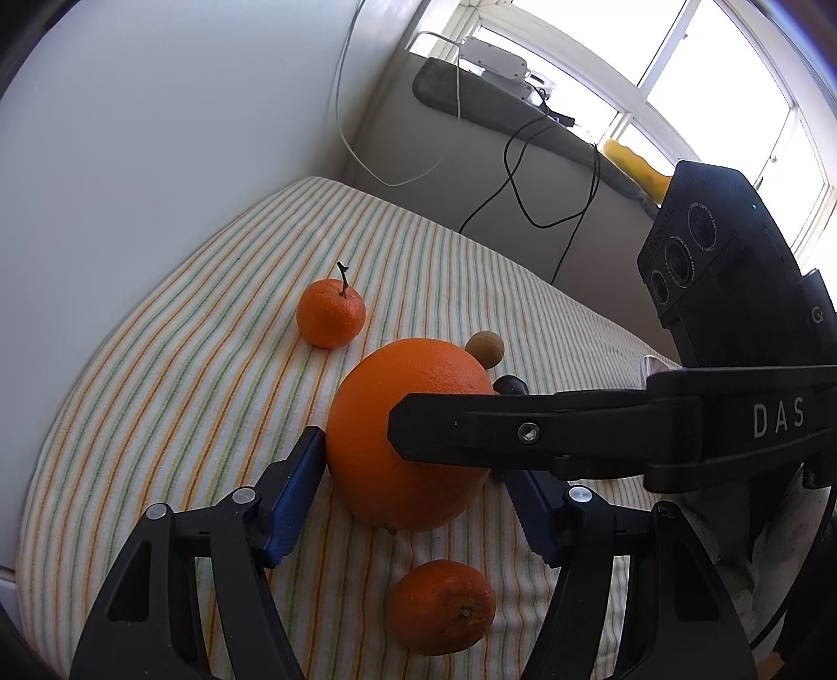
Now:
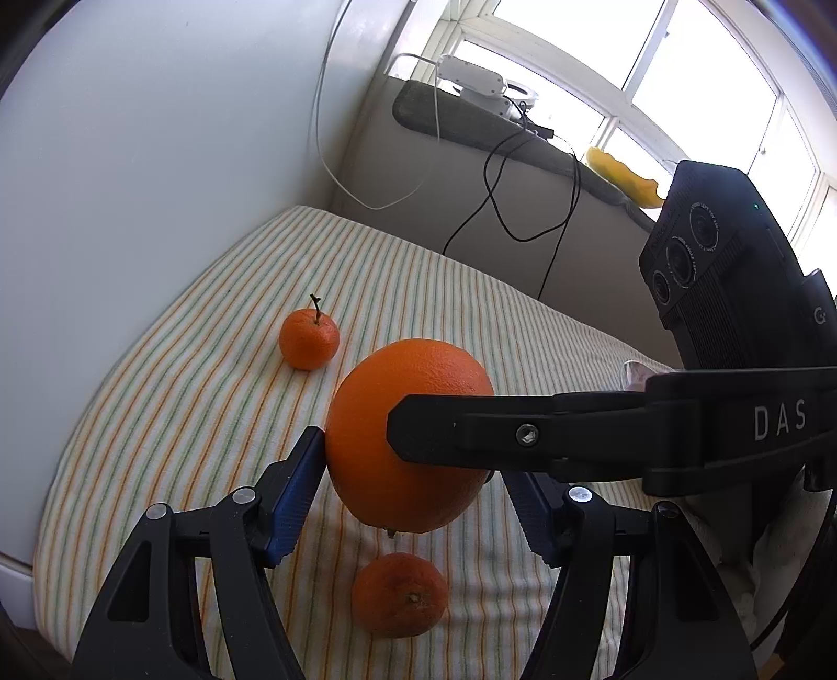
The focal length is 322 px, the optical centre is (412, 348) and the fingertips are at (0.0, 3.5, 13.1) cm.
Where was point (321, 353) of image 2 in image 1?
[346, 329]
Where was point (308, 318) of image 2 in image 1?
[333, 289]
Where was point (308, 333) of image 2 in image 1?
[333, 306]
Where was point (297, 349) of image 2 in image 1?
[320, 323]
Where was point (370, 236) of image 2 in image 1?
[389, 210]
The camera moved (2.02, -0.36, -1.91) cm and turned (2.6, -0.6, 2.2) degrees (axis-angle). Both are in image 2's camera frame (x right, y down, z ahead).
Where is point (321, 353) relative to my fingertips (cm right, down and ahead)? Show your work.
In image 1: (346, 329)
Lens distortion: small
Without the rotation = (346, 329) rotated by (-2.6, 0.6, -2.2) degrees = (349, 346)
Disparity in x = 349 − 321 = 28 px
Pixels from centre = 349 − 412 = -63 px
Depth = (focal length × move right − pixels from centre × move ahead) / disparity = (322 × 2.02 − (-63) × (-1.91)) / 28 = (650.44 − 120.33) / 28 = 530.11 / 28 = 18.9 cm
Right of the camera ≈ -5.5 cm
Down from the camera ≈ 0.3 cm
Offset = (right, down, depth) − fingertips = (-5.5, 0.3, 18.9) − (0.0, 3.5, 13.1) = (-5.5, -3.2, 5.8) cm
Between the fingers? no
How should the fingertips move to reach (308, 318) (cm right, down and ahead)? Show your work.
In image 1: (333, 289)
Lens distortion: small
Without the rotation = (333, 289) rotated by (-2.6, 0.6, -2.2) degrees = (335, 307)
Disparity in x = 335 − 308 = 27 px
Pixels from centre = 335 − 412 = -77 px
Depth = (focal length × move right − pixels from centre × move ahead) / disparity = (322 × 2.02 − (-77) × (-1.91)) / 27 = (650.44 − 147.07) / 27 = 503.37 / 27 = 18.6 cm
Right of the camera ≈ -6.2 cm
Down from the camera ≈ -1.8 cm
Offset = (right, down, depth) − fingertips = (-6.2, -1.8, 18.6) − (0.0, 3.5, 13.1) = (-6.2, -5.3, 5.5) cm
Between the fingers? no
